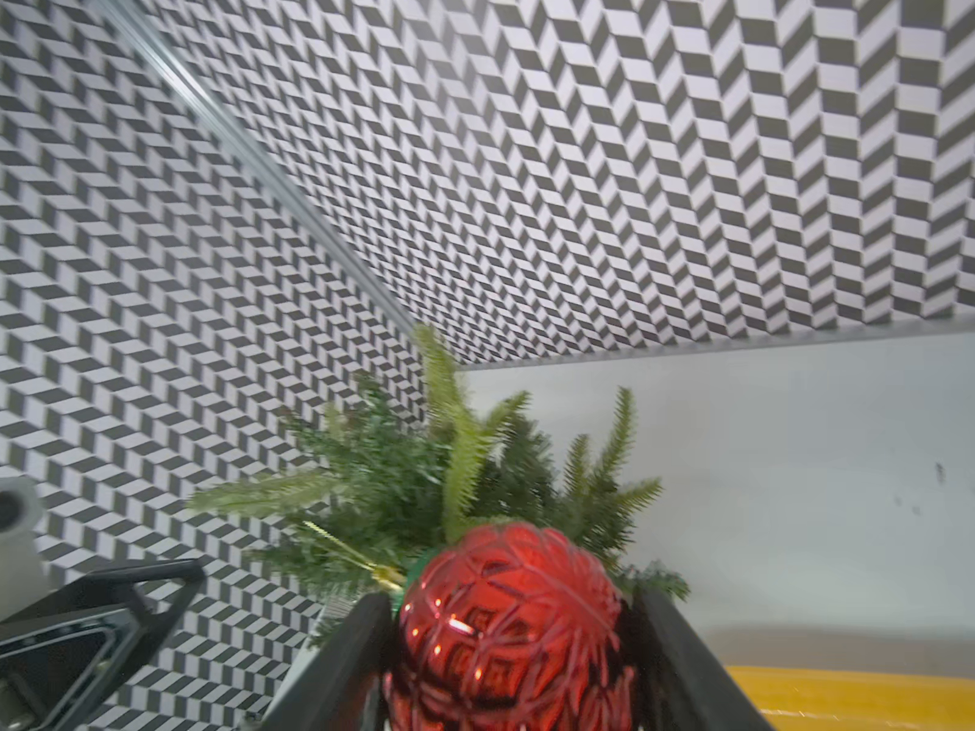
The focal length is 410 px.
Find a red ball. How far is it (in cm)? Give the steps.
Position in the image: (507, 661)
Edges: (398, 627), (614, 627)
Span in pixels = 614 - 398 = 216 px
True span: about 3.9 cm
Depth = focal length * true span / span in pixels = 410 * 3.9 / 216 = 7.4 cm
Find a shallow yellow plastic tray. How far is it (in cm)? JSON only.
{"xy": [804, 699], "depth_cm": 32.8}
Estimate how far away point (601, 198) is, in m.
0.483
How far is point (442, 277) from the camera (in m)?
0.727
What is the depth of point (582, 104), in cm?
41.5
